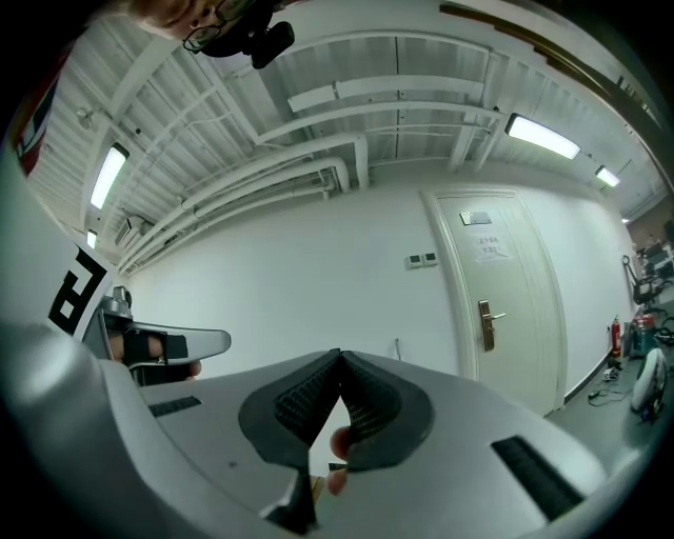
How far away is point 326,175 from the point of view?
1.247 m

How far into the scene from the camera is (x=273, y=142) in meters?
1.019

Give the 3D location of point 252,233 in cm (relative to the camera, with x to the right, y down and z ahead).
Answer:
(-82.5, -34.8, 137.5)

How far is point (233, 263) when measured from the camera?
51.73 inches

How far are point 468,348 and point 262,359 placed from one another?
145.3 cm

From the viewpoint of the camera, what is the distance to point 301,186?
1.287 metres

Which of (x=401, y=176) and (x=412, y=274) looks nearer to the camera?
(x=412, y=274)

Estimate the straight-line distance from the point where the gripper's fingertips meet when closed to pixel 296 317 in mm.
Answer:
1065

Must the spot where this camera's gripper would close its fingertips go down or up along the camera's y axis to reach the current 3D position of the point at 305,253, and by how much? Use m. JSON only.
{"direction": "up", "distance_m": 0.183}

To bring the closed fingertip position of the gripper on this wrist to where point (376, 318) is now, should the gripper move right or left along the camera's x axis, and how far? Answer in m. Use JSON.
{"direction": "right", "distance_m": 0.250}

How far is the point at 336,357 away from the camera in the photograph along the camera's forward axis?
9.5 cm

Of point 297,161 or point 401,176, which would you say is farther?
point 401,176

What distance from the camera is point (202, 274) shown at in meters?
1.357

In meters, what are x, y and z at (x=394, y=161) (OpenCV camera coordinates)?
(0.552, -1.090, 1.370)

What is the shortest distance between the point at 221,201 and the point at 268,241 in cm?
56.8

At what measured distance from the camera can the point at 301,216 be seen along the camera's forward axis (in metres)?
1.332

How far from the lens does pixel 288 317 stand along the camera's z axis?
1.096 metres

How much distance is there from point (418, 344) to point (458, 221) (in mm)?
1019

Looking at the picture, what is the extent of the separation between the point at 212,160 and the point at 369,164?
1481 millimetres

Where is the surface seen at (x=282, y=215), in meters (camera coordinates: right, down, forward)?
(-0.521, -0.503, 1.374)

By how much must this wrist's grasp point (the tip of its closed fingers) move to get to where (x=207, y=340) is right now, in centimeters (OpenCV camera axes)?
(-13.9, 2.6, 3.2)

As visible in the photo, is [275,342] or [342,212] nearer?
[275,342]

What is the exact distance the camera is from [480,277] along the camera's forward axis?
3.129 ft

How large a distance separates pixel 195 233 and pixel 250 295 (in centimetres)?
114.5

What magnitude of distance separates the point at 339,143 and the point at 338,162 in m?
0.159
